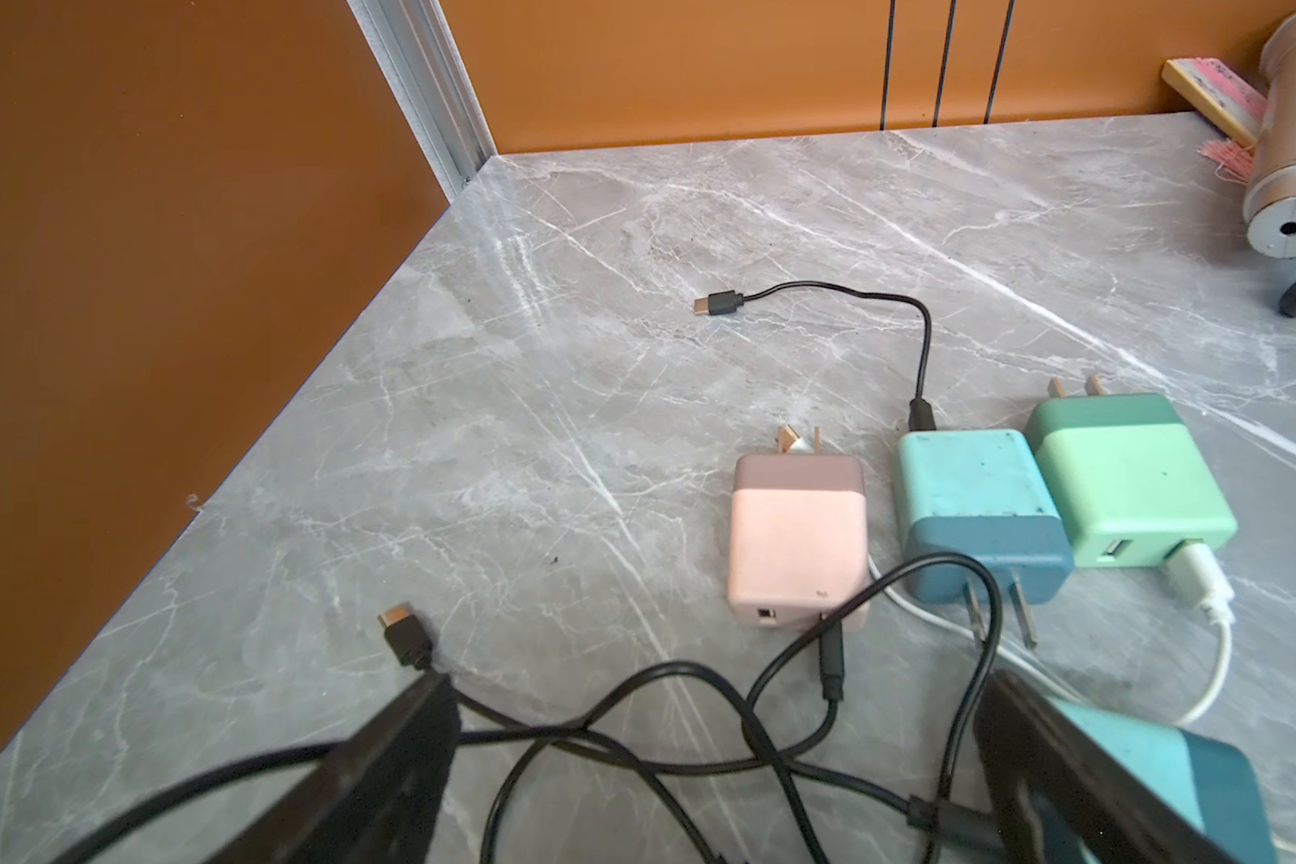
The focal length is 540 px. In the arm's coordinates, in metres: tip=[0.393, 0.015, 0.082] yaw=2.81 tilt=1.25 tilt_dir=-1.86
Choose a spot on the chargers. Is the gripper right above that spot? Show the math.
Chargers: pixel (970, 503)
Going straight down, the gripper lands at: (748, 790)
Error right in the image ≈ 0.068 m
Error up in the image ≈ 0.059 m
Image right, in the arm's axes = (cos(yaw), sin(yaw)) = (cos(2.81), sin(2.81)) = (-0.946, 0.326)
Image up, in the arm's axes = (-sin(yaw), cos(yaw)) = (-0.326, -0.946)
Move = error right × image right + error up × image up = 0.068 × (-0.946, 0.326) + 0.059 × (-0.326, -0.946) = (-0.084, -0.034) m
Goal = tip + move = (0.393, 0.015) + (-0.084, -0.034) = (0.309, -0.019) m
Distance to move = √((-0.084)² + (-0.034)²) = 0.091 m
Lined up (within 0.02 m)? 0.091 ≥ 0.02, so no
